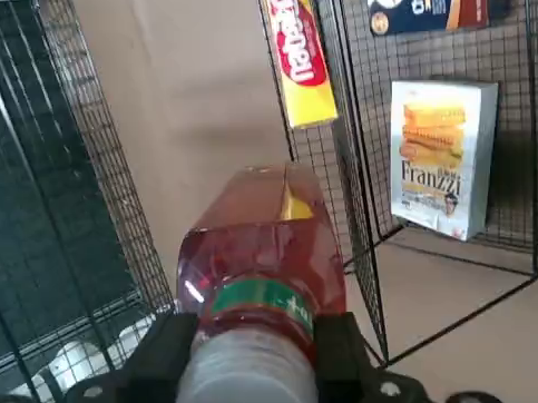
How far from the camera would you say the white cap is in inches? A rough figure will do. In camera coordinates, the white cap has a depth of 4 in.
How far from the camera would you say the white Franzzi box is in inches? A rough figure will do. In camera coordinates, the white Franzzi box has a depth of 17 in.
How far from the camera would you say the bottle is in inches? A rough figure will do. In camera coordinates, the bottle has a depth of 4 in.
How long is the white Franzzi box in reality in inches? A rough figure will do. The length of the white Franzzi box is about 6 in.
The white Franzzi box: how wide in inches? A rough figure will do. The width of the white Franzzi box is 4 in.
